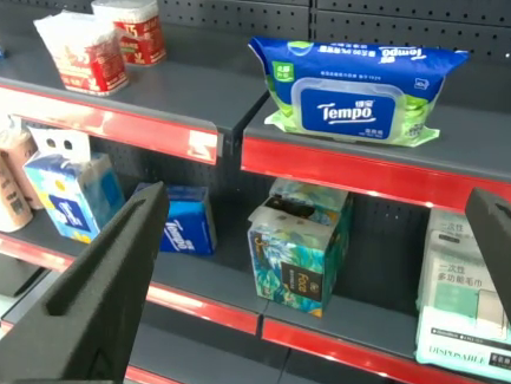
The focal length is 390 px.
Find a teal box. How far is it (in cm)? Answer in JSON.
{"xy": [77, 187], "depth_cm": 68.3}
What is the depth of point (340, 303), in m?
0.704
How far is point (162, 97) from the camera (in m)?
0.477
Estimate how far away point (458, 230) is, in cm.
70.9
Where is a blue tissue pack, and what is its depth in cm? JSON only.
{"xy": [190, 227], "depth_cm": 71.9}
